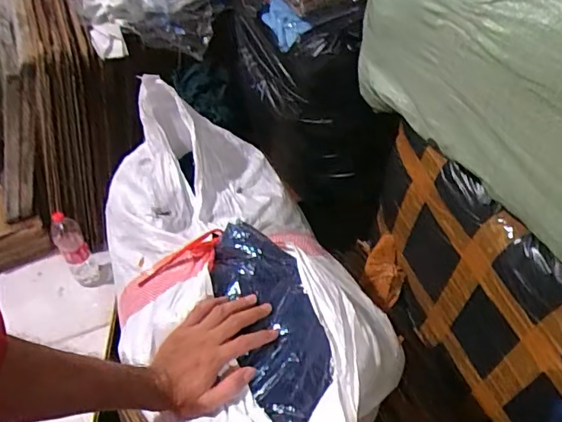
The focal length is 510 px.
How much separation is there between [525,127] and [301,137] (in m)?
0.62

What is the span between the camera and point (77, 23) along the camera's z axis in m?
1.39

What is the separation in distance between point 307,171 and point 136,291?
0.55m

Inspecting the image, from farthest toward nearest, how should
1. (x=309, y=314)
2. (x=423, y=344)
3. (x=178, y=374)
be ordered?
(x=423, y=344) > (x=309, y=314) > (x=178, y=374)

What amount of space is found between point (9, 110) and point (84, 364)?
4.237 ft

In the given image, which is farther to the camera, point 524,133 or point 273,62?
point 273,62

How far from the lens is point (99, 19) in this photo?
1379 millimetres

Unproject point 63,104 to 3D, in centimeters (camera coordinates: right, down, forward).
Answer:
(-63.9, -31.2, 149.9)

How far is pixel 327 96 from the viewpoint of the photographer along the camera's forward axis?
1.01 metres

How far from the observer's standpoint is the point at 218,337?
0.62 metres

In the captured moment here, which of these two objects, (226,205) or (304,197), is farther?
(304,197)

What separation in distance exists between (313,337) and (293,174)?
62.2 cm

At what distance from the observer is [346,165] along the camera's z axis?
1128mm

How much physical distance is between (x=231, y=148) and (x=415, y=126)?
335mm

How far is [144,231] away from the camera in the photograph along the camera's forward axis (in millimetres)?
767

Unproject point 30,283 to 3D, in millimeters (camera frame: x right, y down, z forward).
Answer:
(-879, 255, 1792)

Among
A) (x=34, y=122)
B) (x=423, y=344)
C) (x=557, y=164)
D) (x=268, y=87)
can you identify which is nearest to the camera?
(x=557, y=164)

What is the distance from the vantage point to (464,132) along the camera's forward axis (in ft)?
2.11

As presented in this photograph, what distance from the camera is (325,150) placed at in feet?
3.69

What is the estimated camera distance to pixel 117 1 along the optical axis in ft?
4.31

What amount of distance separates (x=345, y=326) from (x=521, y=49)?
358 mm

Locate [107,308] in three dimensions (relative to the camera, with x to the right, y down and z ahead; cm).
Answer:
(-60.4, 34.1, 177.9)

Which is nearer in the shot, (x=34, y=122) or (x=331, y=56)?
(x=331, y=56)
